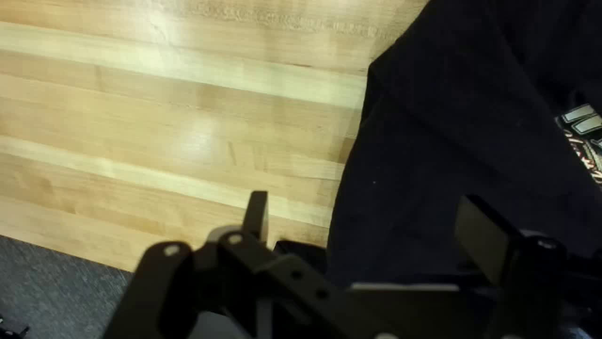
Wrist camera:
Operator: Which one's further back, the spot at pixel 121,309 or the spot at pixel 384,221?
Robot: Of the two, the spot at pixel 121,309 and the spot at pixel 384,221, the farther is the spot at pixel 384,221.
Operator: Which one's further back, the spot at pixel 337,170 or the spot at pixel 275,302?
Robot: Of the two, the spot at pixel 337,170 and the spot at pixel 275,302, the farther is the spot at pixel 337,170.
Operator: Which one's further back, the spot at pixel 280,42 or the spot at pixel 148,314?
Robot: Of the two, the spot at pixel 280,42 and the spot at pixel 148,314, the farther is the spot at pixel 280,42.
